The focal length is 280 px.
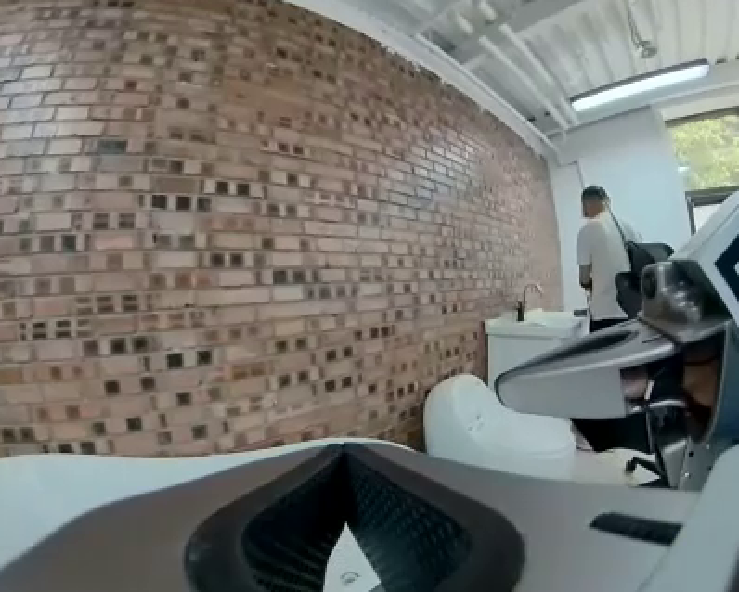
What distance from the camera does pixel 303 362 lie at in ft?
3.209

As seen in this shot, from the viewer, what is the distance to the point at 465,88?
1.773m

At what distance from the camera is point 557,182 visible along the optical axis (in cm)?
278.3

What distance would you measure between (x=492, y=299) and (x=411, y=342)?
82.3 centimetres

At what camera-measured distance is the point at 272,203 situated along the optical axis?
3.006 feet

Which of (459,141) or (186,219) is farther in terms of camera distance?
(459,141)

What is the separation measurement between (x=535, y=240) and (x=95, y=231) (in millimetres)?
2951

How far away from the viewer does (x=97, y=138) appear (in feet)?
1.804

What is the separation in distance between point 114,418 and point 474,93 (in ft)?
9.104

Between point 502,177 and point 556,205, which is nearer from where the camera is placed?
point 502,177

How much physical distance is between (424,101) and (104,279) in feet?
5.894

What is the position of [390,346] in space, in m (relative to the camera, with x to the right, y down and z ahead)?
(0.097, 0.224, 1.242)

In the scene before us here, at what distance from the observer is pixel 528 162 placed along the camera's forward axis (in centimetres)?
246.7

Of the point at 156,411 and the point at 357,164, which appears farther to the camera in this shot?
the point at 357,164

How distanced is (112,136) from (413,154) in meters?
1.312

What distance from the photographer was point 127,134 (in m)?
0.608

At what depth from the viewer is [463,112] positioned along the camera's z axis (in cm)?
175.4

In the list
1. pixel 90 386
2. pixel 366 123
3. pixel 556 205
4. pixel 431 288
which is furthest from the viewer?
pixel 556 205

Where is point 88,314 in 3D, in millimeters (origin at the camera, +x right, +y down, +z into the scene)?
(-782, 50, 558)

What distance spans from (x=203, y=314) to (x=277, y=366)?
0.309 metres

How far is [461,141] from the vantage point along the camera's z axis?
5.564 ft

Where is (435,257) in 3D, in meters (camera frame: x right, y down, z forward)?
(0.345, -0.203, 1.450)

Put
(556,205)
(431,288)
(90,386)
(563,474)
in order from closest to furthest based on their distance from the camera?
(90,386)
(563,474)
(431,288)
(556,205)
